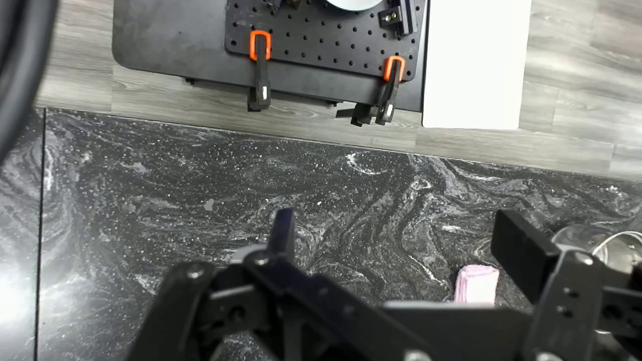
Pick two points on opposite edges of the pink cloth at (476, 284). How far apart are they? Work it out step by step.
Real size ≈ 7.1 cm
Opposite edges: (456, 282), (496, 286)
Size in the image = sqrt((496 - 456)^2 + (286 - 282)^2) = 40 px
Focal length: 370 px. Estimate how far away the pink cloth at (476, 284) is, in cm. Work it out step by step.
Distance from the camera = focal length * real size / size in the image = 370 * 7.1 / 40 = 65.7 cm
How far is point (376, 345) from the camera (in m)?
0.072
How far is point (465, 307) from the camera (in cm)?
9.7
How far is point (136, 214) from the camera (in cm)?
46.8
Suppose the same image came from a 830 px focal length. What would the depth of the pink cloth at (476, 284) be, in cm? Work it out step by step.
Distance from the camera = focal length * real size / size in the image = 830 * 7.1 / 40 = 147.3 cm
